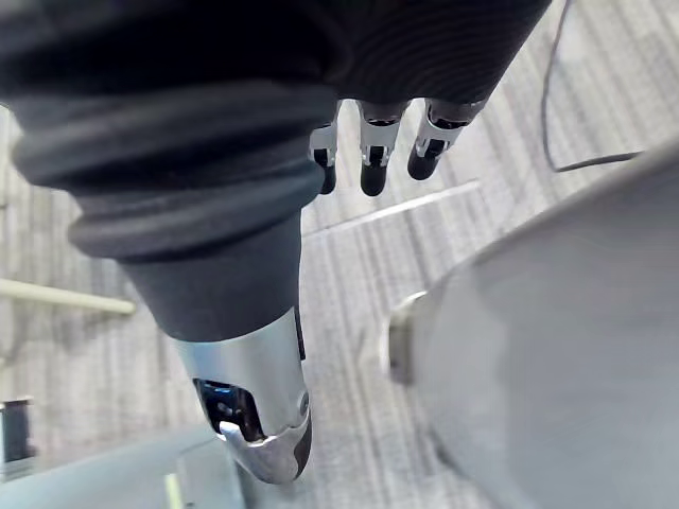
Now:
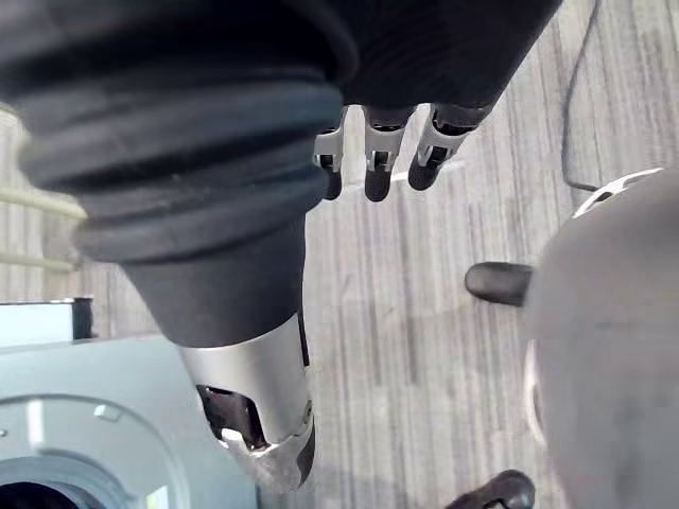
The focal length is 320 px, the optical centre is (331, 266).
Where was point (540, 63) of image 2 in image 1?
hidden
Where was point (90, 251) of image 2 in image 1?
on the gripper
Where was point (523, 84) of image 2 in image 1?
hidden
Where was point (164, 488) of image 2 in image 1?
out of view
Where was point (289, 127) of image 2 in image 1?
on the gripper
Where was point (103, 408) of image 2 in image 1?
out of view
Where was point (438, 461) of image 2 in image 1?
out of view
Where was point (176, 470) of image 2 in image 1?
out of view
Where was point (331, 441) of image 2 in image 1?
out of view
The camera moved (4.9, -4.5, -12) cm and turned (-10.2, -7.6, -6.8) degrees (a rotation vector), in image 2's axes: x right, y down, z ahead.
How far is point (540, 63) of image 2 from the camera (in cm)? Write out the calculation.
Same point in image 1: hidden, so can't triangulate
Depth ≈ 54.4 cm
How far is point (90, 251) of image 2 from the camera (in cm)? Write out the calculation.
Same point in image 1: it moves with the camera, so can't triangulate
Depth ≈ 5.0 cm
